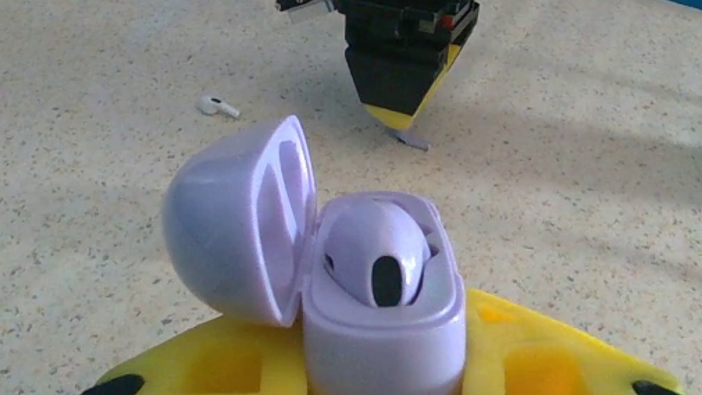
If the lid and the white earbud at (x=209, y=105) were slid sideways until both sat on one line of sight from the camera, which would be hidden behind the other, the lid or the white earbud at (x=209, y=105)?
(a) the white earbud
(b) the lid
(a)

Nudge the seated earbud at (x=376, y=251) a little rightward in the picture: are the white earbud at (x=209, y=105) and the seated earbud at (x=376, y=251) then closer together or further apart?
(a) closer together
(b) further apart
(b)

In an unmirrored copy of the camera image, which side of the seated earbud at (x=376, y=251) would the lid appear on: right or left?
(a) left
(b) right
(a)

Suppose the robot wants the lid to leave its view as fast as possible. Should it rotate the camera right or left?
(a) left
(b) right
(b)

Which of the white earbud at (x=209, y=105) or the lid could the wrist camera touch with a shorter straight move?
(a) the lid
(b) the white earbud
(a)

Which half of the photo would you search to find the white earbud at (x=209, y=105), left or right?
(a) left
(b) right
(a)

